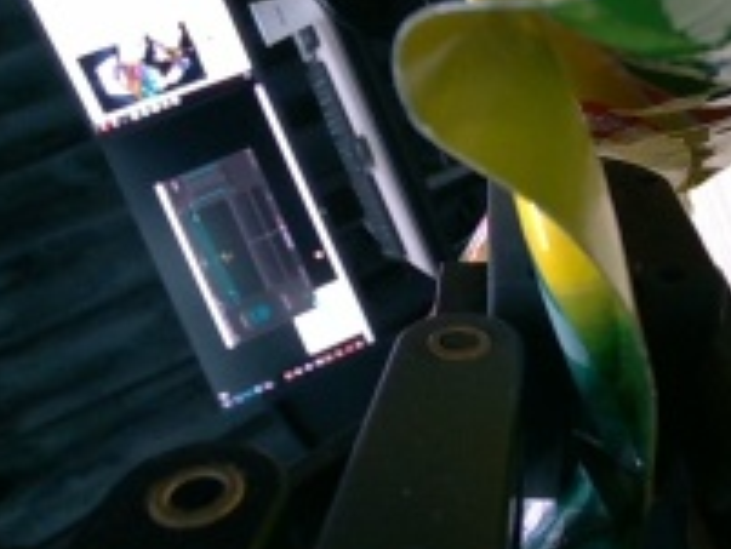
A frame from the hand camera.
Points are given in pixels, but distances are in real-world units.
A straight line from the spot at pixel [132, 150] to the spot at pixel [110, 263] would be 0.62 meters long.
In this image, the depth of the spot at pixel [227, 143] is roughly 1.87 meters.
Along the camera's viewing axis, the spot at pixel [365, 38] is 1.27 meters out.
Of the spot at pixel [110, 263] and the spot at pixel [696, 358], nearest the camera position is the spot at pixel [696, 358].
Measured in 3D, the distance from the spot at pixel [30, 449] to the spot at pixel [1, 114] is 0.95 meters.
